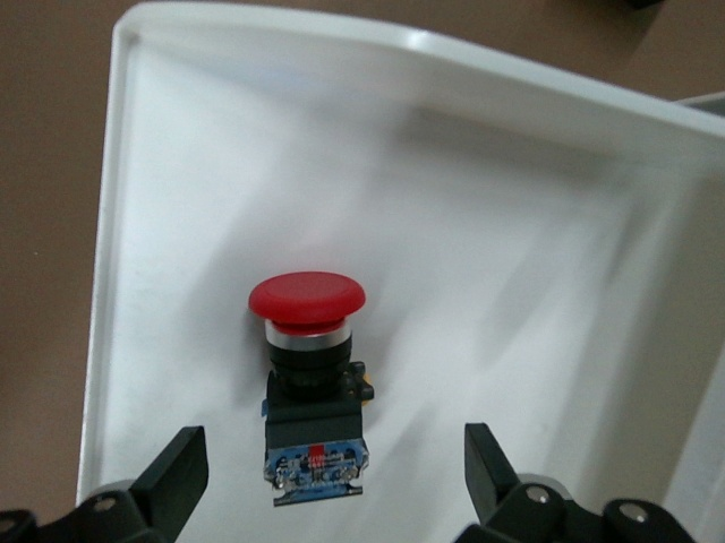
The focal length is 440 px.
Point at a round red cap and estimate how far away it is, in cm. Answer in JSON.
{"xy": [310, 300], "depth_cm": 14.9}
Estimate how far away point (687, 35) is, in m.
0.33
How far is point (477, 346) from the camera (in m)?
0.19
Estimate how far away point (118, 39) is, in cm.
12.8
